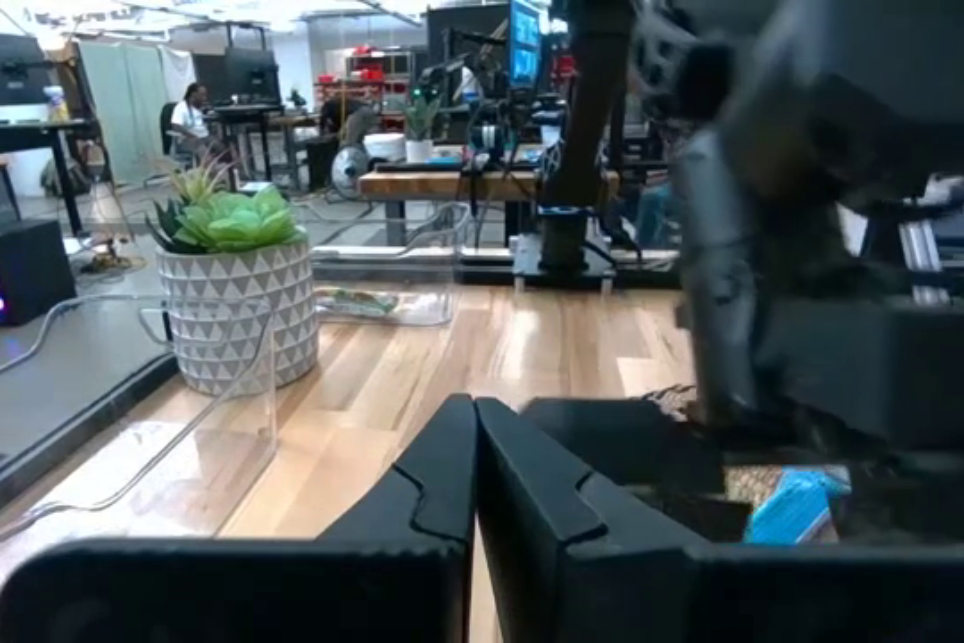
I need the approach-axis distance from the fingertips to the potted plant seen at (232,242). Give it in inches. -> 14.3
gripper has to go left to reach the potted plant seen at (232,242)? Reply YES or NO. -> YES.
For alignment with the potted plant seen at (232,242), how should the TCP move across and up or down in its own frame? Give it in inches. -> left 6.6 / down 1.5
